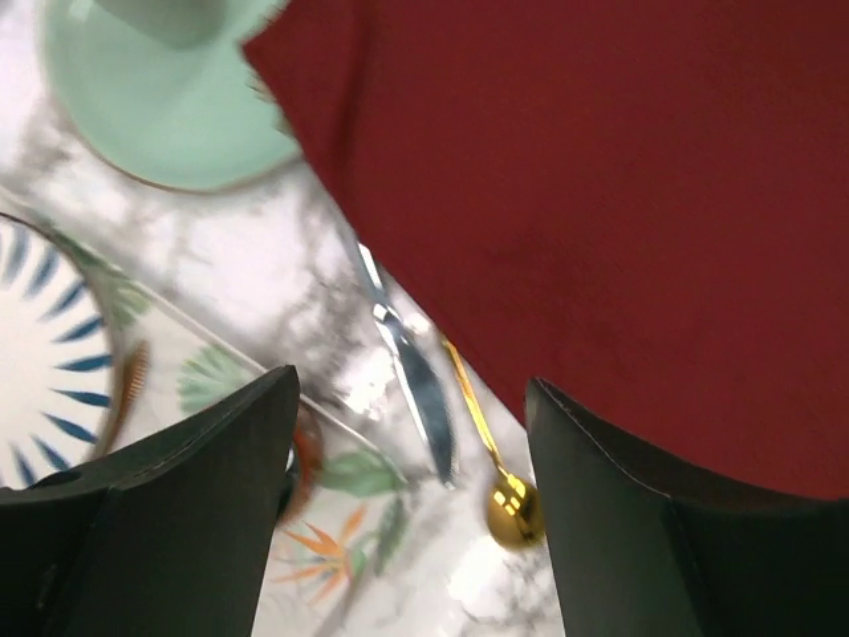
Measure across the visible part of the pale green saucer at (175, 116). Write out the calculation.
Real span ≈ 12.6 cm
Edge pixels: (53, 96), (259, 96)
Span in the image = 259 − 53 = 206 px
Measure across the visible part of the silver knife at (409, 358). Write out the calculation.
Real span ≈ 15.5 cm
Edge pixels: (365, 247), (456, 474)
Span in the image = √((456 − 365)² + (474 − 247)²) = 245 px
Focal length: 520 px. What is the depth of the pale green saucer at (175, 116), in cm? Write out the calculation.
Depth = focal length × real span / span in the image = 520 × 12.6 / 206 = 31.8 cm
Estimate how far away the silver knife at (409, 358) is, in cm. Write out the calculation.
Depth = focal length × real span / span in the image = 520 × 15.5 / 245 = 32.9 cm
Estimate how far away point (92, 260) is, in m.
0.329
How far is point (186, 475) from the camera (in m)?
0.086
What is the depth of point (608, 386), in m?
0.327
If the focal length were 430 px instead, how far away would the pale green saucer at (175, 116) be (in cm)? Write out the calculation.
Depth = focal length × real span / span in the image = 430 × 12.6 / 206 = 26.3 cm
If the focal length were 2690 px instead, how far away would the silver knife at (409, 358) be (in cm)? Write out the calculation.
Depth = focal length × real span / span in the image = 2690 × 15.5 / 245 = 170.2 cm
